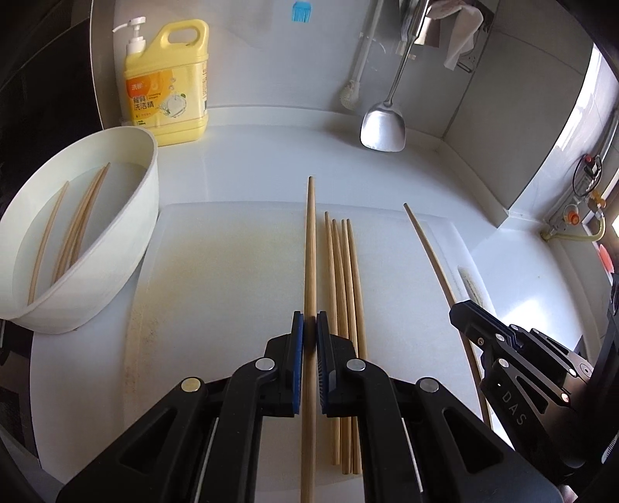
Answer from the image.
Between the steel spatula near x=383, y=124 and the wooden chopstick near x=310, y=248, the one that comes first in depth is the wooden chopstick.
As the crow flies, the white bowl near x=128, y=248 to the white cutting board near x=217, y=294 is 9 centimetres.
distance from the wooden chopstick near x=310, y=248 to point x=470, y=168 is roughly 49 centimetres
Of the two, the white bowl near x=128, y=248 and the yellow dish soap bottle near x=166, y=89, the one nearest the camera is the white bowl.
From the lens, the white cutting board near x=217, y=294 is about 19 centimetres away.
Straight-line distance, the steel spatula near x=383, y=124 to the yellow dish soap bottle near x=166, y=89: 37 centimetres.
